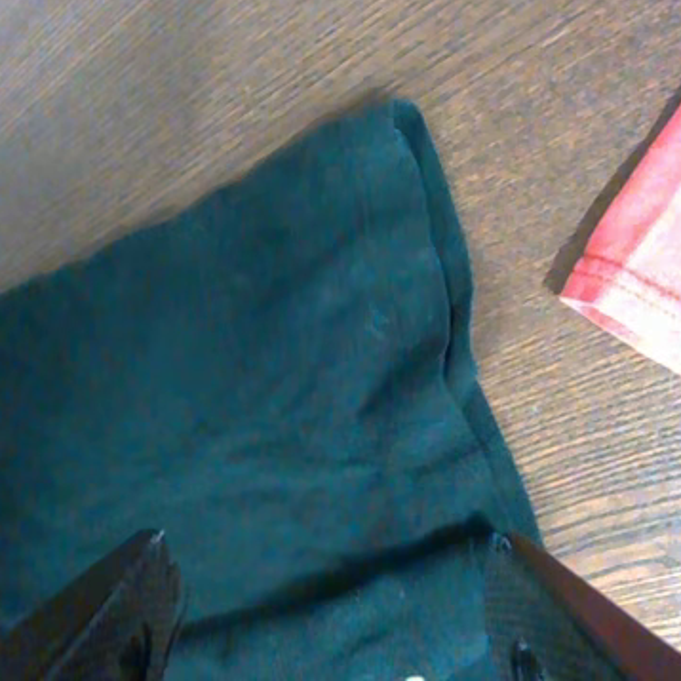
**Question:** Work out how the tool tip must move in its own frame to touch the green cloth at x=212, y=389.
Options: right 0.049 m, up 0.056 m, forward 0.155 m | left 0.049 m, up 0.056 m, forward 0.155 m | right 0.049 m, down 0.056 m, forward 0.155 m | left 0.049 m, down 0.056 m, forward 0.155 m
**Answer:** left 0.049 m, down 0.056 m, forward 0.155 m

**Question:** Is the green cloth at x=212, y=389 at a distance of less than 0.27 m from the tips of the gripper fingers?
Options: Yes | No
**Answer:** Yes

